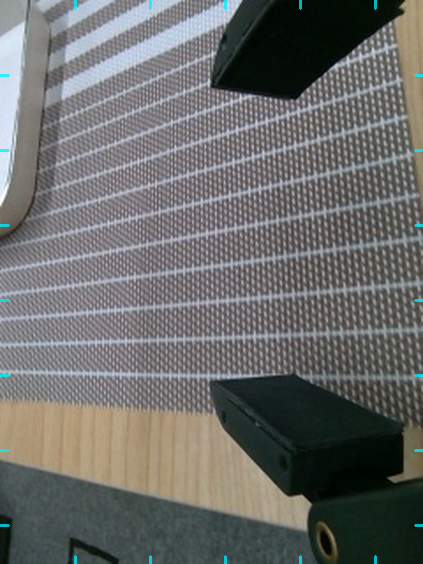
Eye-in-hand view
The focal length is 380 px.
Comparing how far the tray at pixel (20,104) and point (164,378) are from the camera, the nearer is point (164,378).
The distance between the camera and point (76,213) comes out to 7.0 inches.
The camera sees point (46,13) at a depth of 8.6 inches.
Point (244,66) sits 3.3 inches from the camera.
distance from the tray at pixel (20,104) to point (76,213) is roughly 2.5 inches
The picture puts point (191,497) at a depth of 5.1 inches.
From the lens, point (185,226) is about 5.8 inches away.
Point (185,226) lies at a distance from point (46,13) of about 7.0 inches.
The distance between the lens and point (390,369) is 4.2 inches.
